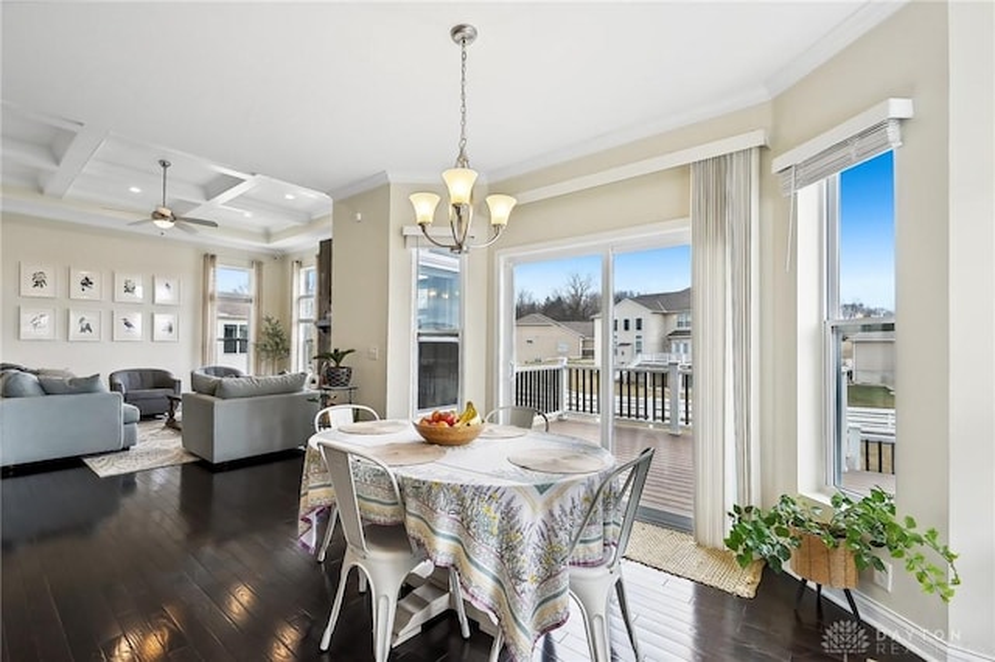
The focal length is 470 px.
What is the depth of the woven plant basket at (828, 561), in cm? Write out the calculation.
Edges: (791, 554), (857, 570)
True size ≈ 31.9 cm
Apparent size = sqrt((857 - 791)^2 + (570 - 554)^2) = 68 px
Distance = focal length * true size / apparent size = 470 * 31.9 / 68 = 220.5 cm
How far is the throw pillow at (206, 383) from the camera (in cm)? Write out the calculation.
Edges: (190, 375), (217, 383)
True size ≈ 30.3 cm
Apparent size = sqrt((217 - 190)^2 + (383 - 375)^2) = 28 px
Distance = focal length * true size / apparent size = 470 * 30.3 / 28 = 508.6 cm
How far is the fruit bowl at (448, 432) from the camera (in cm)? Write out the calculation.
Edges: (414, 428), (482, 429)
True size ≈ 32.9 cm
Apparent size = sqrt((482 - 414)^2 + (429 - 428)^2) = 68 px
Distance = focal length * true size / apparent size = 470 * 32.9 / 68 = 227.4 cm
